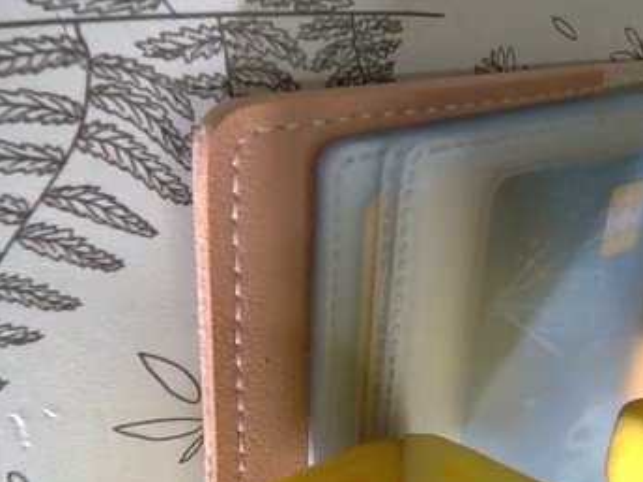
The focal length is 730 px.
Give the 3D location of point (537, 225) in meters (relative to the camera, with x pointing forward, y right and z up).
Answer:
(0.095, 0.029, 0.002)

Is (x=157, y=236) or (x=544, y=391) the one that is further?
(x=544, y=391)

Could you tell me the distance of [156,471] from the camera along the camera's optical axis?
9.0 cm

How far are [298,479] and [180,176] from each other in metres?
0.035

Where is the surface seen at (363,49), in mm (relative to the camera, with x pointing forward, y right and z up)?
(81, 5, 22)

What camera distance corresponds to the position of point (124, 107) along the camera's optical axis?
2.80 inches

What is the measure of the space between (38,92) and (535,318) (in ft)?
0.229

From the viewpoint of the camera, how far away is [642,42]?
0.103 metres

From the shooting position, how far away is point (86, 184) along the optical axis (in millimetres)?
72

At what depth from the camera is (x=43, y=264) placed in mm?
73

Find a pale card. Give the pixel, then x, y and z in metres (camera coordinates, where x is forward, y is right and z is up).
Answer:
[572,266], at (0.101, 0.036, -0.004)

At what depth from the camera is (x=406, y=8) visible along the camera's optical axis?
8.2 cm

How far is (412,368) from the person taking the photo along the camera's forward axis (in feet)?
0.305

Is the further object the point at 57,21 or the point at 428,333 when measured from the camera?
the point at 428,333

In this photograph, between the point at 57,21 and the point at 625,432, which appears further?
the point at 625,432

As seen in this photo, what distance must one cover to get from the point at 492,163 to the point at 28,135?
0.168 ft

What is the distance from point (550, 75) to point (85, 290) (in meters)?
0.062

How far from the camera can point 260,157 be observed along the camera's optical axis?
0.247ft
